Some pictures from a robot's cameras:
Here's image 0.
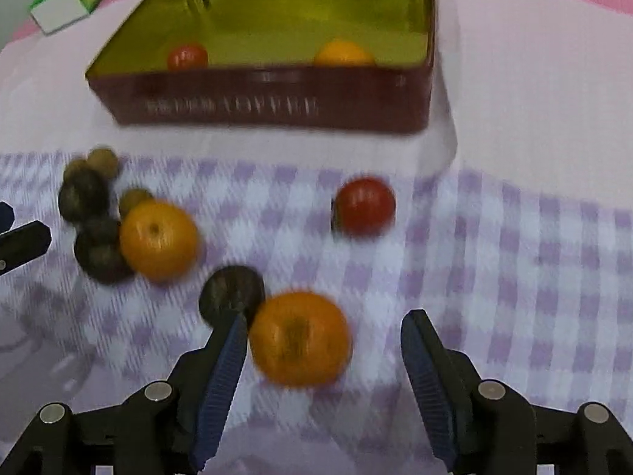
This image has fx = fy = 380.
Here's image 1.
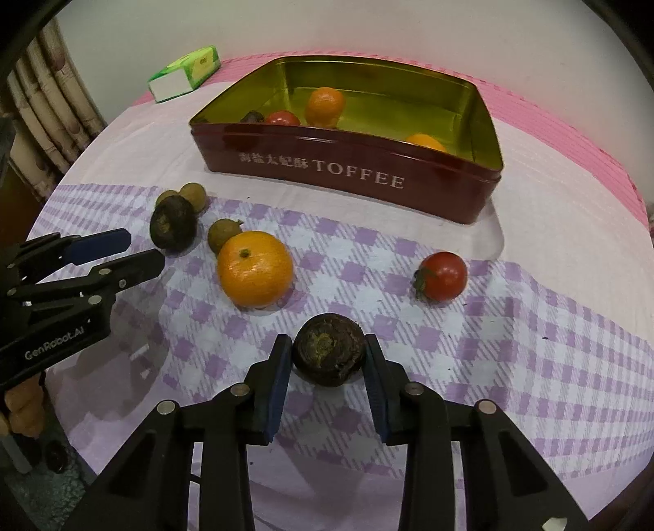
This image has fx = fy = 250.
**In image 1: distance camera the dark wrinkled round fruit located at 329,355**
approximately 10.4cm

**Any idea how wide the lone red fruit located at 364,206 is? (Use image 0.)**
approximately 3.0cm

